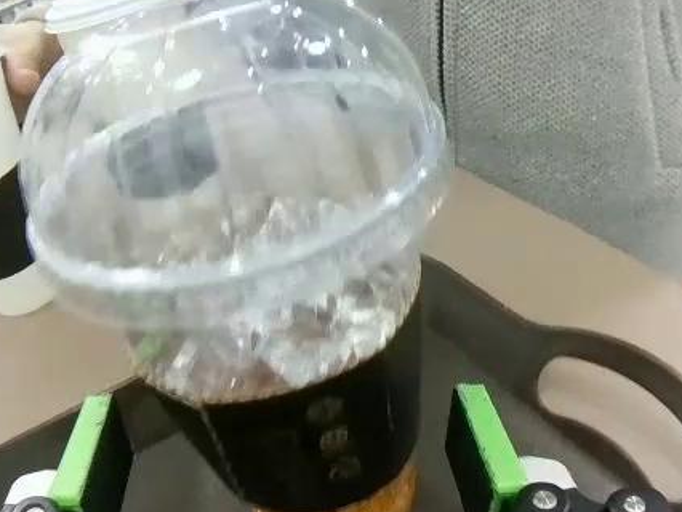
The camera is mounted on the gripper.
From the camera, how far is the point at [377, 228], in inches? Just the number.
3.7

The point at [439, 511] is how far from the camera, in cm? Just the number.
20.2

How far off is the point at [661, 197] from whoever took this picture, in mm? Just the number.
361

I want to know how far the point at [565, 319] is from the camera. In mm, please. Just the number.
269

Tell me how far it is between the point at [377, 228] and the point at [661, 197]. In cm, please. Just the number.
34.6

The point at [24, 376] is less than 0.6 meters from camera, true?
Yes

